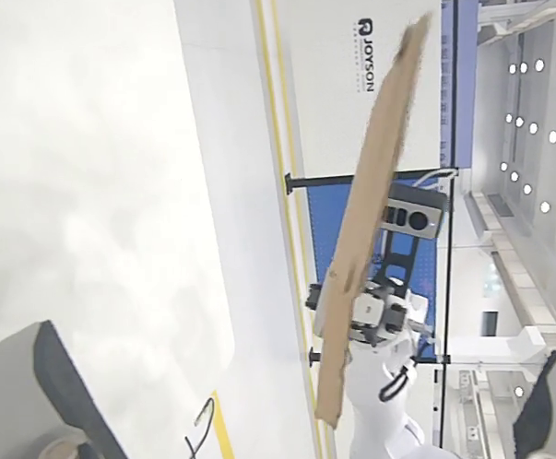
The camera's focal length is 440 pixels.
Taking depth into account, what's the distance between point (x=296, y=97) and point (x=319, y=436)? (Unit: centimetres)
278.2 centimetres.

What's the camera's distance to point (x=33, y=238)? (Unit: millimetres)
410 millimetres.

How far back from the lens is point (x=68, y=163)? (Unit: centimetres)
46.3 centimetres.

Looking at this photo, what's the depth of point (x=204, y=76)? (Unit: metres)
2.192 metres.

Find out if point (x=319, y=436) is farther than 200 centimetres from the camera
Yes.

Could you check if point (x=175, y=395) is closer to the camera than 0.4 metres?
No.

